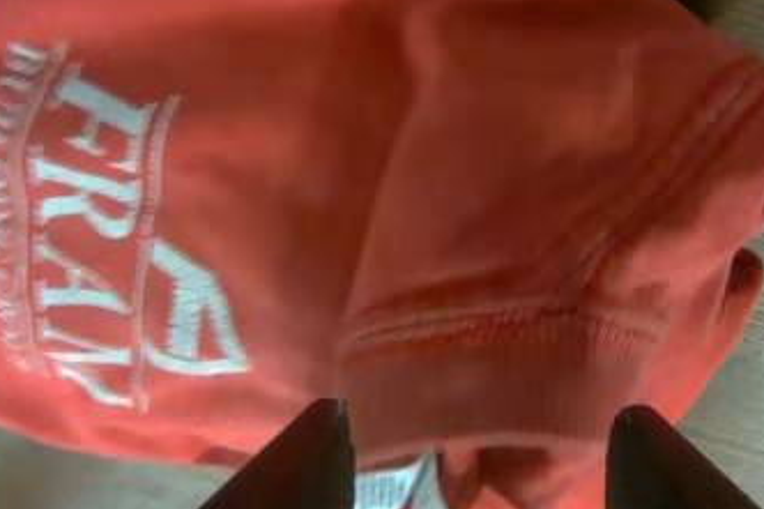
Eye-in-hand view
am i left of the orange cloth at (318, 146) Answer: No
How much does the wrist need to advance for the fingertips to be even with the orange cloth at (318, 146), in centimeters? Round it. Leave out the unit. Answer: 7
